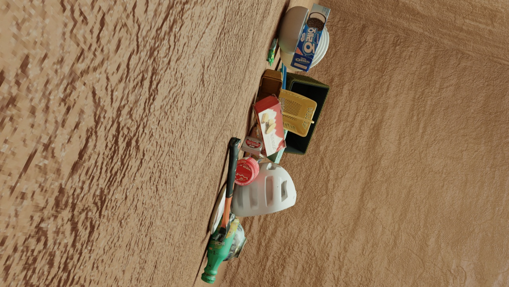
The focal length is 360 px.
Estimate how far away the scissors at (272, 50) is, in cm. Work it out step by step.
Edge pixels: (275, 38), (269, 65)
Actual size parallel to the image plane ≈ 8.0 cm
Size in the image = √((275 − 269)² + (65 − 38)²) = 28 px
Distance = focal length × actual size / size in the image = 360 × 8.0 / 28 = 102.9 cm
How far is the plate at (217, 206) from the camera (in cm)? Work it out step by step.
Edge pixels: (226, 185), (210, 233)
Actual size parallel to the image plane ≈ 14.3 cm
Size in the image = √((226 − 210)² + (233 − 185)²) = 51 px
Distance = focal length × actual size / size in the image = 360 × 14.3 / 51 = 100.9 cm
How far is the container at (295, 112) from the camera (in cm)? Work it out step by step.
Edge pixels: (297, 93), (297, 134)
Actual size parallel to the image plane ≈ 13.8 cm
Size in the image = 134 − 93 = 41 px
Distance = focal length × actual size / size in the image = 360 × 13.8 / 41 = 121.2 cm
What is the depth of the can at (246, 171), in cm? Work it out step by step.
Edge pixels: (246, 157), (246, 185)
Actual size parallel to the image plane ≈ 8.4 cm
Size in the image = 185 − 157 = 28 px
Distance = focal length × actual size / size in the image = 360 × 8.4 / 28 = 108.0 cm
